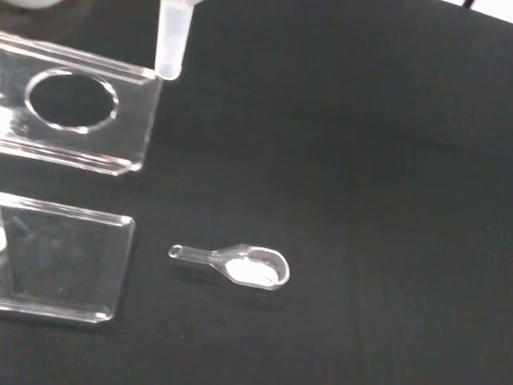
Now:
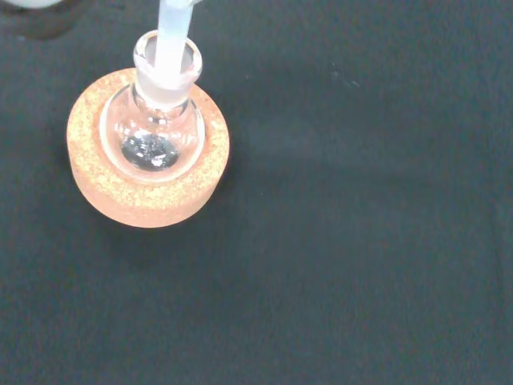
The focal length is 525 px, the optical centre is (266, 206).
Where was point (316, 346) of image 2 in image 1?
out of view
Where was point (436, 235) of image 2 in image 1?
out of view
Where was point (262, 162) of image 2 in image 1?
out of view
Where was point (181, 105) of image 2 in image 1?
out of view
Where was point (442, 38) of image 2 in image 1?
[332, 365]
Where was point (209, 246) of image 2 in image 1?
out of view
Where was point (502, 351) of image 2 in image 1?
out of view
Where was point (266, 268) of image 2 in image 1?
out of view
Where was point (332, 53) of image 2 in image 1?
out of view
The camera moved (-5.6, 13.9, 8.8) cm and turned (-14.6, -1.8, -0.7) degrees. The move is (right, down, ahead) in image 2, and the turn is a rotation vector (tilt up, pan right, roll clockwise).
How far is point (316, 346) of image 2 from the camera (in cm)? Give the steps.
In image 1: out of view, so can't triangulate
Estimated depth ≈ 28.1 cm
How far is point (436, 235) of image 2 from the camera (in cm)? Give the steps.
In image 1: out of view, so can't triangulate
Estimated depth ≈ 32.5 cm
